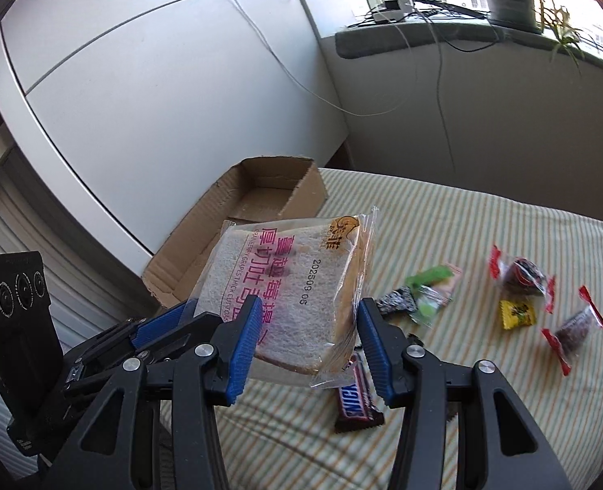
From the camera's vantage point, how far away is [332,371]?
10.3 centimetres

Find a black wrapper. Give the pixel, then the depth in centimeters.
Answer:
[397, 300], 22.1 centimeters

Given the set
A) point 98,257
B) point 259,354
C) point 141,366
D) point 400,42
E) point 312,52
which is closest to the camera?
point 141,366

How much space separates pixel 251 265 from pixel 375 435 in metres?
0.172

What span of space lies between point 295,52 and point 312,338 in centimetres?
59.8

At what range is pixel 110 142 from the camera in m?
0.243

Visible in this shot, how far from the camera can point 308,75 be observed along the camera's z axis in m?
0.509

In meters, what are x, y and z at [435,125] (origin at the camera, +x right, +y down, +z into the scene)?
(0.337, -0.299, 0.513)

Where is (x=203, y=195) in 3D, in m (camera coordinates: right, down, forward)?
(-0.157, -0.078, 0.377)

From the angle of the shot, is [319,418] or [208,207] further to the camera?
[208,207]

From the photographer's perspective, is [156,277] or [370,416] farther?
[156,277]

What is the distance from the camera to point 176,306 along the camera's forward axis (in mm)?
153

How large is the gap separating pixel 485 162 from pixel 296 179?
1.663ft

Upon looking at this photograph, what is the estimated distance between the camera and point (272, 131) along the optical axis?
1.564ft

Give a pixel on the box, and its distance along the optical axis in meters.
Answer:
[309,190], 0.314 meters

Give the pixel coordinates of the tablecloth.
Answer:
(514, 352)

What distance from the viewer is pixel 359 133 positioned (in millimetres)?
680

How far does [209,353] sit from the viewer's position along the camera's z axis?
74 millimetres

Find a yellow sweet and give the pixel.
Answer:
[517, 314]

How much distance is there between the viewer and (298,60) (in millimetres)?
470
